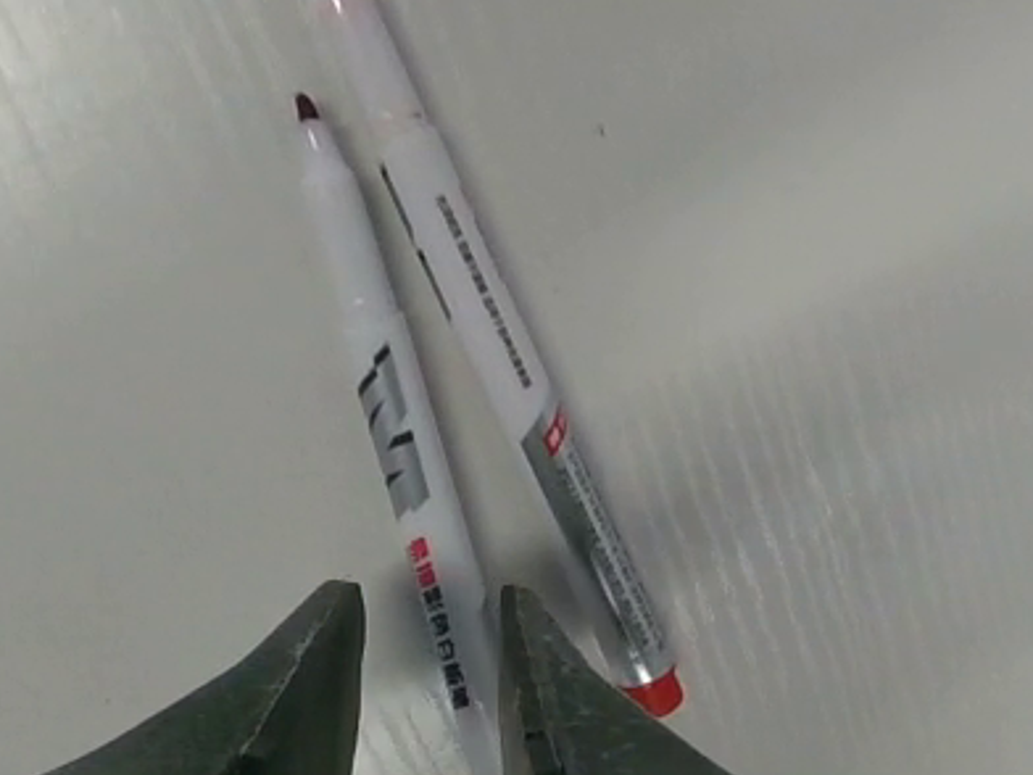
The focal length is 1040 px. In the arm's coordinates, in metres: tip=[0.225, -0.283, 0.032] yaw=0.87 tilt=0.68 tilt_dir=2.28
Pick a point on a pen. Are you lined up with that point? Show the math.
Pen: pixel (417, 172)
Going straight down, the gripper lands at: (471, 589)
Offset right in the picture ≈ -0.007 m
Offset up in the picture ≈ 0.062 m
Picture right, in the arm's axes = (cos(yaw), sin(yaw)) = (cos(0.87), sin(0.87)) = (0.645, 0.764)
Picture up, in the arm's axes = (-sin(yaw), cos(yaw)) = (-0.764, 0.645)
Move = offset right × picture right + offset up × picture up = -0.007 × (0.645, 0.764) + 0.062 × (-0.764, 0.645) = (-0.052, 0.035) m
New position = tip + move = (0.225, -0.283) + (-0.052, 0.035) = (0.173, -0.248) m
Distance to move = √((-0.052)² + 0.035²) = 0.063 m
Lined up (within 0.02 m)? 0.063 ≥ 0.02, so no
